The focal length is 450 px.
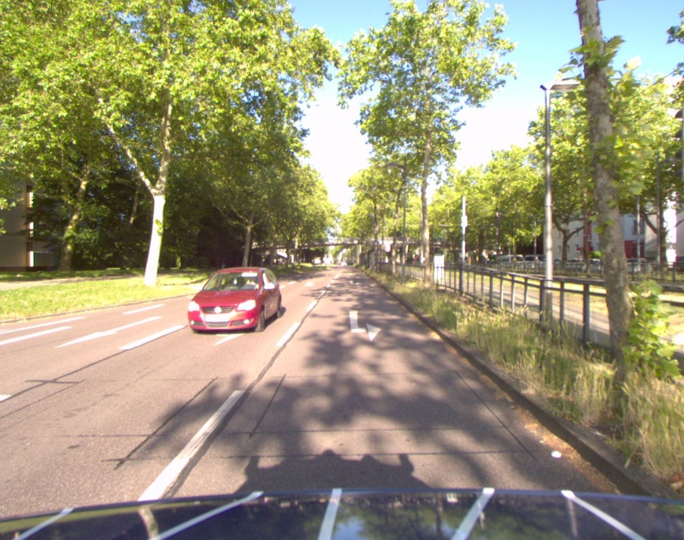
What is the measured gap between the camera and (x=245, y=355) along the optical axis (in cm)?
826

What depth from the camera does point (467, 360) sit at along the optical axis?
668cm

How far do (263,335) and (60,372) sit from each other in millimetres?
4087

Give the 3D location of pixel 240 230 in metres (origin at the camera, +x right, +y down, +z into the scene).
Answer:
(-15.00, -5.74, 64.30)

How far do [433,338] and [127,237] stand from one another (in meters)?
37.2

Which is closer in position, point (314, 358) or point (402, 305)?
point (314, 358)

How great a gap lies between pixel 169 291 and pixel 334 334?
14.2 metres

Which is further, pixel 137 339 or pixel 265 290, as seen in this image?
pixel 265 290

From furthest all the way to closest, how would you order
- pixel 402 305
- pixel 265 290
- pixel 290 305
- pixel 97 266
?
pixel 97 266 → pixel 290 305 → pixel 402 305 → pixel 265 290

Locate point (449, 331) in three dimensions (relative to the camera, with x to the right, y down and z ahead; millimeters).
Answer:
(2136, 1230, 9112)

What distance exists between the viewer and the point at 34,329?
12.0 m

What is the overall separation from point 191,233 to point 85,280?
31.0m

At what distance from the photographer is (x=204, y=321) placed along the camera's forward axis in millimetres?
9464

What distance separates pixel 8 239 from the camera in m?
38.7

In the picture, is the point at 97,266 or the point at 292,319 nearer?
the point at 292,319

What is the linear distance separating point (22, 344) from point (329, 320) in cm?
722

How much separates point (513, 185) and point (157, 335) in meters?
37.9

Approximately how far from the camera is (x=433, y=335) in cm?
913

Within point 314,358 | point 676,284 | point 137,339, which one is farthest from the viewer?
point 676,284

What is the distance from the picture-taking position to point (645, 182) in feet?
14.0

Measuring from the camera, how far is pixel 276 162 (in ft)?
78.5

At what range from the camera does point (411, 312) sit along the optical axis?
12.6 m

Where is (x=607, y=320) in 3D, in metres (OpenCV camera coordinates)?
(2.50, 0.48, 4.29)
